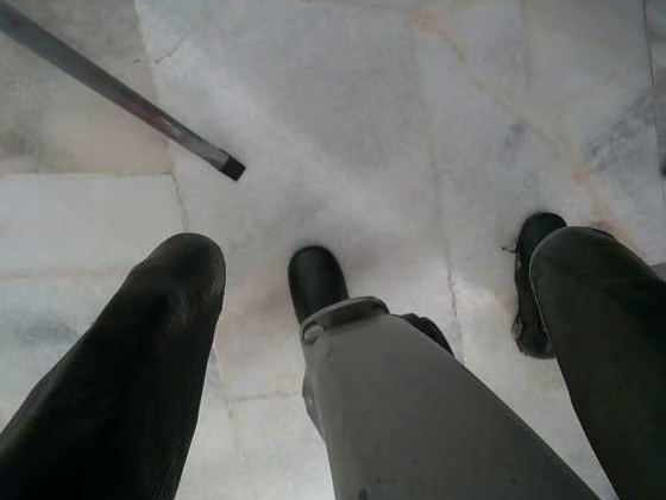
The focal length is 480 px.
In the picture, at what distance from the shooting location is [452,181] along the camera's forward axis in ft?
1.938

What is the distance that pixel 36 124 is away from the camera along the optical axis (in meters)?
0.541

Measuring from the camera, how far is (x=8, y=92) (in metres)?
0.536

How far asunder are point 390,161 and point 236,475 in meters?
0.440

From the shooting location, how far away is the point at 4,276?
1.838 feet

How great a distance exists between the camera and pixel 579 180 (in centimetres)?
60.2

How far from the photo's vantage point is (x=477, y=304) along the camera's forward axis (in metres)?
0.614

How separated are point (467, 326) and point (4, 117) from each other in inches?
23.82

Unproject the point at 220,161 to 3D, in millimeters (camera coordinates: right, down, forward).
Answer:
(-126, -100, 541)

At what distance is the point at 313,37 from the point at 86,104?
0.271 meters

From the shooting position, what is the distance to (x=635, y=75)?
0.589 m

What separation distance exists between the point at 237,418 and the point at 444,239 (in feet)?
1.123

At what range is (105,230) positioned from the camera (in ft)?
1.834

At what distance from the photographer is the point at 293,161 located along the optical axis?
1.876 feet

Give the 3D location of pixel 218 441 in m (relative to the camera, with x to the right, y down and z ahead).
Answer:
(-0.143, 0.239, 0.604)

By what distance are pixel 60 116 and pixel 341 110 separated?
12.67 inches

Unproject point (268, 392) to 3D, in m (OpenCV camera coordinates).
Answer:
(-0.080, 0.178, 0.603)

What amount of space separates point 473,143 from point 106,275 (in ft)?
1.543
